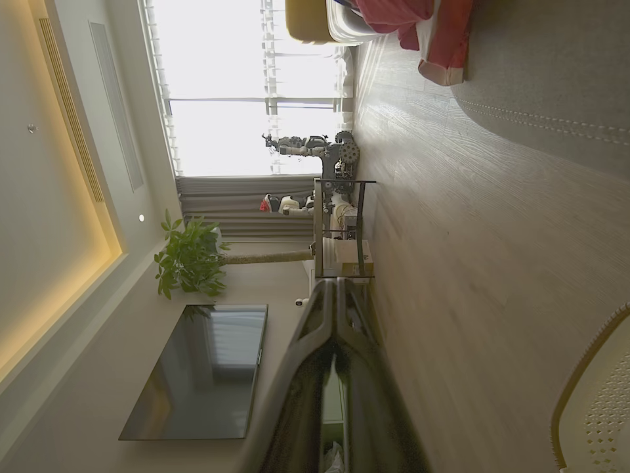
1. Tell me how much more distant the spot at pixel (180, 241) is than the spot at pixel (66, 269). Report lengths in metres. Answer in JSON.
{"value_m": 0.79}
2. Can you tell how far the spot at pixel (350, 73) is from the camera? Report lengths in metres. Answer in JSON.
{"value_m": 3.65}
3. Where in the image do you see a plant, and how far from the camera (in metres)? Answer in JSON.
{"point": [189, 259], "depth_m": 3.91}
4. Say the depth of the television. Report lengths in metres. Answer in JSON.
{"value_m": 2.53}
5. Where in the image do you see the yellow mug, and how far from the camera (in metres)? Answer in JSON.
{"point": null, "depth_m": null}
